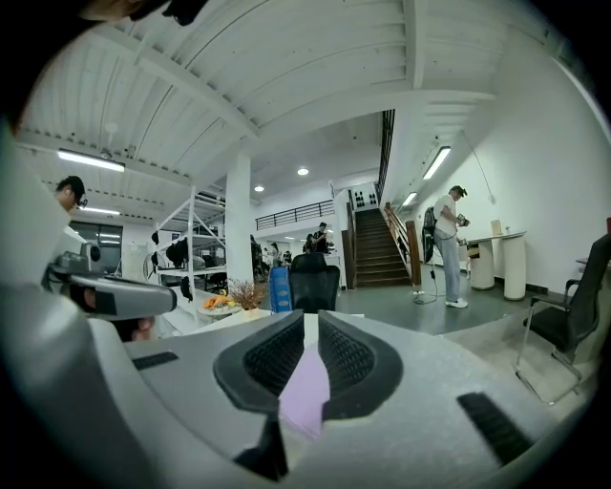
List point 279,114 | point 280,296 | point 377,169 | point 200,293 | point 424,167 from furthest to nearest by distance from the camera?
point 377,169, point 424,167, point 200,293, point 279,114, point 280,296

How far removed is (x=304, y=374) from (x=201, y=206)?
2.076m

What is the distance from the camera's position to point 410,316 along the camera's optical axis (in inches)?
51.44

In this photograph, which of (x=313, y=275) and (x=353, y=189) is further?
(x=353, y=189)

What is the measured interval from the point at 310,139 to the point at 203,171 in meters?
4.781

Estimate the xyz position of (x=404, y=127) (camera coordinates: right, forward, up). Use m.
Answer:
(1.480, 1.598, 1.720)

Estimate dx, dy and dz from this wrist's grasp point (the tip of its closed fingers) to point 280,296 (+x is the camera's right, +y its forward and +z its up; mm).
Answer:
(-127, 585, -229)

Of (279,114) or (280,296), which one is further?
(279,114)

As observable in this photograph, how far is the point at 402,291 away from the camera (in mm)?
2172

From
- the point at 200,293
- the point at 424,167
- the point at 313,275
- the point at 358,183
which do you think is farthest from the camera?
the point at 358,183

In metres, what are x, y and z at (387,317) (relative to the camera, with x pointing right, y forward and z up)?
(0.926, 1.421, -0.889)

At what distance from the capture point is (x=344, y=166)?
21.995ft

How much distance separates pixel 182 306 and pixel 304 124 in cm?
270.5

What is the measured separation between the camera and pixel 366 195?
7592 millimetres

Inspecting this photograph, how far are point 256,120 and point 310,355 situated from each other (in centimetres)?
236.3

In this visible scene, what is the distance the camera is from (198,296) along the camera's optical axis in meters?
1.760

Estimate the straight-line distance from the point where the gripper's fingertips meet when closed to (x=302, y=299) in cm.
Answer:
125.6

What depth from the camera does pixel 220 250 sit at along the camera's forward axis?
659.7 centimetres

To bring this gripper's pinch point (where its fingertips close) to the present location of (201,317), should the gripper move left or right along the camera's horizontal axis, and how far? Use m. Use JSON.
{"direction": "left", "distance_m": 1.243}

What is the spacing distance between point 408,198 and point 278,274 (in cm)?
472.8

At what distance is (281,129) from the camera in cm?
157.2

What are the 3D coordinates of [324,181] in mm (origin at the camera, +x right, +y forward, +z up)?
(970, 7730, 3301)

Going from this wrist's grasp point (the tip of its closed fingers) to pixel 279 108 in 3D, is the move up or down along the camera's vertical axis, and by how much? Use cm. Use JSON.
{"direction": "up", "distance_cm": 169.0}

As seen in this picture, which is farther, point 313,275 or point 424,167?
point 424,167

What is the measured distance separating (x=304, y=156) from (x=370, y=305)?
22.304ft

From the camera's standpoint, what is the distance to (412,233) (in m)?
2.446

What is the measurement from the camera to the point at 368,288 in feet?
8.806
